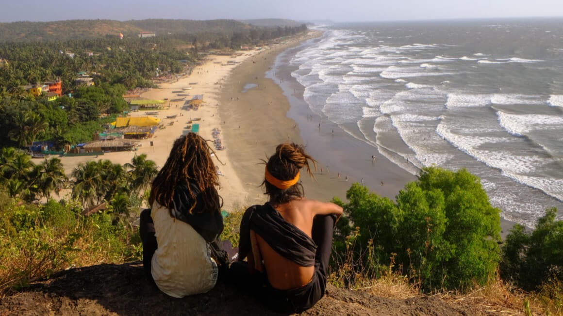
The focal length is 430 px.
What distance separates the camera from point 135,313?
2723mm

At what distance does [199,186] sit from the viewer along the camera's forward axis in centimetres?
269

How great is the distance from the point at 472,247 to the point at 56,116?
91.2ft

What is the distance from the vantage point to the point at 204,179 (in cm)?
273

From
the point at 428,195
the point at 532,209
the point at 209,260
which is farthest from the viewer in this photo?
the point at 532,209

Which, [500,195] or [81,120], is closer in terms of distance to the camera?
[500,195]

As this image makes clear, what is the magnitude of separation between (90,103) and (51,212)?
26554mm

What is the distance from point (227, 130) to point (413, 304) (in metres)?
26.2

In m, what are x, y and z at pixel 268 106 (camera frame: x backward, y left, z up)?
(-35.34, 1.10, 4.24)

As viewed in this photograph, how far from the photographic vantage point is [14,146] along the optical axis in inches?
1030

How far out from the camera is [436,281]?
7.41 m

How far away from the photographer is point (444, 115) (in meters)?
28.0

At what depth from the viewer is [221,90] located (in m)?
45.5

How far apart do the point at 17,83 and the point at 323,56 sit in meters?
47.6

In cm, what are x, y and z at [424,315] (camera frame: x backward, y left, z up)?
(-312, -104, -115)

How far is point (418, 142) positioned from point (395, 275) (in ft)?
65.7

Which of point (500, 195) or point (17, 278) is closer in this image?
point (17, 278)

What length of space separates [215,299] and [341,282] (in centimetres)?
144

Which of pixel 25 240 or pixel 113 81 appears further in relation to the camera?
pixel 113 81

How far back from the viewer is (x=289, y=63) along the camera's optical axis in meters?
67.1

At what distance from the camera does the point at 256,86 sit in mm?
46719

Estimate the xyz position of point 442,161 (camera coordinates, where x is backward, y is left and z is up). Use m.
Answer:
(-19.95, -7.54, -0.17)

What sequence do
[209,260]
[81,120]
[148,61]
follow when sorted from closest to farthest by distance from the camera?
1. [209,260]
2. [81,120]
3. [148,61]
